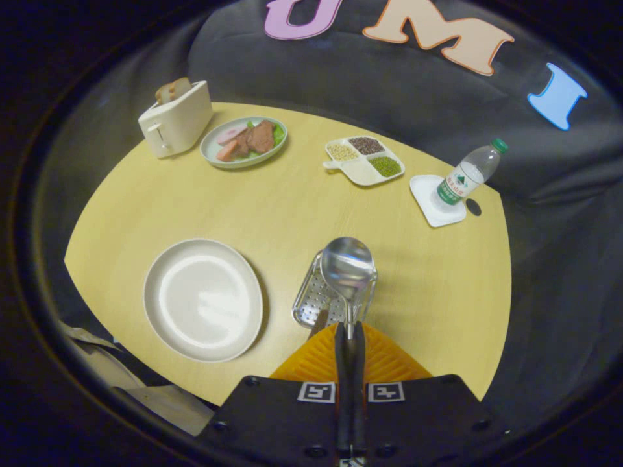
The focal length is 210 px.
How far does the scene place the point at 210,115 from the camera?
19.31 inches

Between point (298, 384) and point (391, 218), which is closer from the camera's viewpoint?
point (298, 384)

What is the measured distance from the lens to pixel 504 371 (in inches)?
8.97

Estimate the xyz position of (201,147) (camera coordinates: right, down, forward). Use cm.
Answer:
(-27.0, -22.9, 41.5)

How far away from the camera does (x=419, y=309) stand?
29.2 cm

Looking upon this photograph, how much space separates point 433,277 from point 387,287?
92mm

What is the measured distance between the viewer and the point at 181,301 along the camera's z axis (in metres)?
0.281

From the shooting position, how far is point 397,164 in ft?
1.429

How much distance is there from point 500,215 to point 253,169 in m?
0.612

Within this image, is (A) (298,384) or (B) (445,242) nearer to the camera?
(A) (298,384)

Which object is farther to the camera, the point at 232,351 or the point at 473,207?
the point at 473,207

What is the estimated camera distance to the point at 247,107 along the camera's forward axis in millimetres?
571

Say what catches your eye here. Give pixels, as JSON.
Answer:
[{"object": "wire cutlery holder", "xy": [317, 301]}, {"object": "spoon", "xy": [348, 269]}]

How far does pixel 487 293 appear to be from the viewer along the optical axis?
296mm

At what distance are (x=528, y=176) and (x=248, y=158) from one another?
0.758 meters

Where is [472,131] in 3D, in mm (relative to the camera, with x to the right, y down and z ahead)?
(405, -328, 382)

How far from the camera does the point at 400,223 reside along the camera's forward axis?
0.370 m

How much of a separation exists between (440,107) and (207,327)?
0.728m
